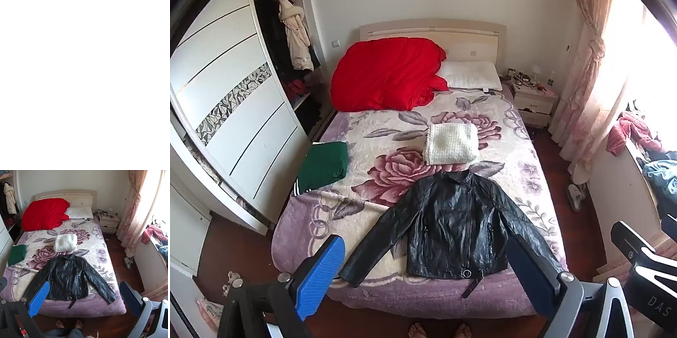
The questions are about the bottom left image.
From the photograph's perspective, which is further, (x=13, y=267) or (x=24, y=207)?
(x=24, y=207)

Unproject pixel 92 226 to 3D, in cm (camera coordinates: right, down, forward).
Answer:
(13.1, -42.6, 124.7)

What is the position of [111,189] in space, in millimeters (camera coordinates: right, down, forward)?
(547, -1314, 1247)

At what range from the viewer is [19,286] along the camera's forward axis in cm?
56.4

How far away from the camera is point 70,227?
122.5cm

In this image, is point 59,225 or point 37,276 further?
point 59,225

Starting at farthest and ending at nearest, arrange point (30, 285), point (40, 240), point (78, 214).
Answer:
point (78, 214) → point (40, 240) → point (30, 285)

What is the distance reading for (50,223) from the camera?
117.9 centimetres

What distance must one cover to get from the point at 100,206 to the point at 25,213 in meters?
1.60

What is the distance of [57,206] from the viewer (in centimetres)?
124.4

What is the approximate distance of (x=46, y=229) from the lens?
1.19 metres

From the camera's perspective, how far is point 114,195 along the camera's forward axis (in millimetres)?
1334

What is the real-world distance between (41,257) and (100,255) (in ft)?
2.13

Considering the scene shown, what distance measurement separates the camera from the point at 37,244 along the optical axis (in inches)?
37.99

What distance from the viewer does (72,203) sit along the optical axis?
1459mm

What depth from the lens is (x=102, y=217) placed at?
59.07 inches

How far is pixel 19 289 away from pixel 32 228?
3.398 feet

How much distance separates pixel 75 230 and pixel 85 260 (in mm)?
550

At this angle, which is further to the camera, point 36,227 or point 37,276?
point 36,227

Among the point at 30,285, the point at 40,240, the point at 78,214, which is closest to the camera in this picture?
the point at 30,285

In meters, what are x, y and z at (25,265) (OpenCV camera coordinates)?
(-0.643, 0.122, 0.739)

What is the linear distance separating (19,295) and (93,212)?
185.7 centimetres

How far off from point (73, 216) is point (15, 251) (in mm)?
1110
